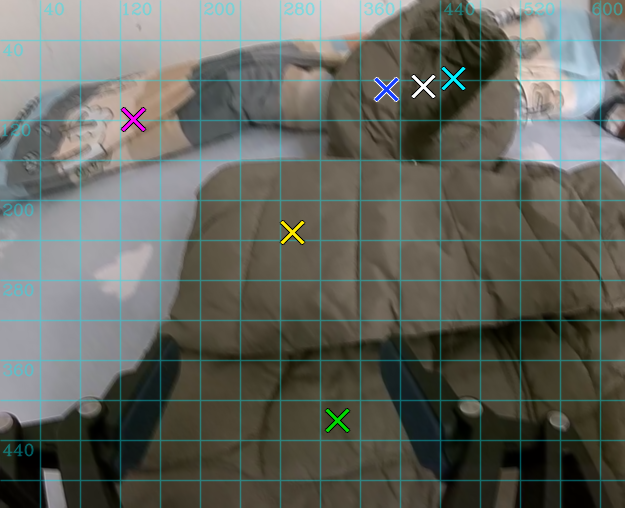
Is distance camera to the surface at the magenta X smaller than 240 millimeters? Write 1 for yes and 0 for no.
0
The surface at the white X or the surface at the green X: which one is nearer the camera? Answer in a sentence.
I'd say the surface at the green X.
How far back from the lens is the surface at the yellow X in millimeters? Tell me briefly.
Estimated at 232 millimeters.
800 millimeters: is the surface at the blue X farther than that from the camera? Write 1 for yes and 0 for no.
0
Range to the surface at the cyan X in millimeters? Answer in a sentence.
It's 422 millimeters away.
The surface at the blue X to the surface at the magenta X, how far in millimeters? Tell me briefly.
Around 435 millimeters, point to point.
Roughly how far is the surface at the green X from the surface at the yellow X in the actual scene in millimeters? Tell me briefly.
Around 129 millimeters, point to point.
